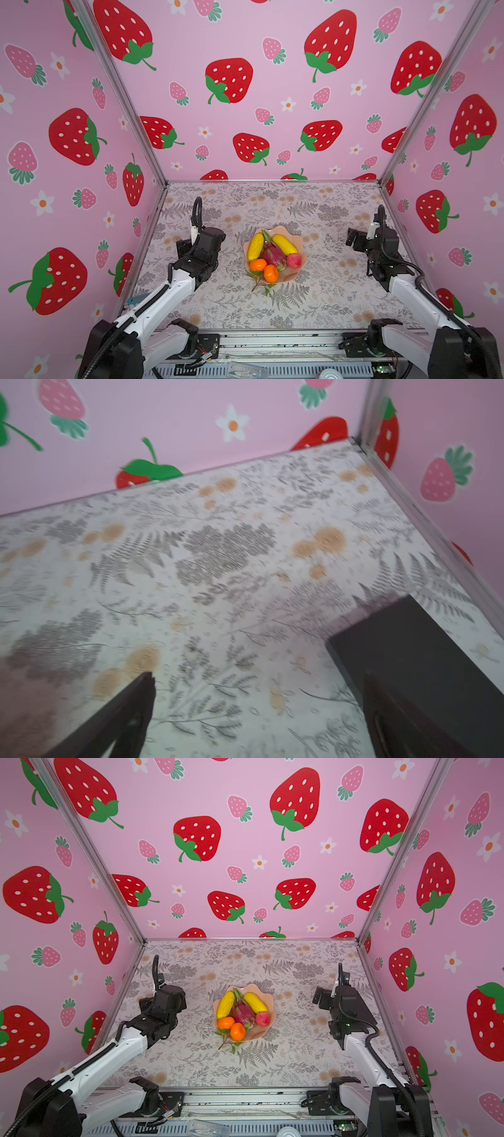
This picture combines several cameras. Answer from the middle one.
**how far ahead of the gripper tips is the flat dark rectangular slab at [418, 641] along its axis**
81 millimetres more.

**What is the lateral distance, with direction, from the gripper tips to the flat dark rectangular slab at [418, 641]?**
Roughly 149 millimetres right for the flat dark rectangular slab at [418, 641].

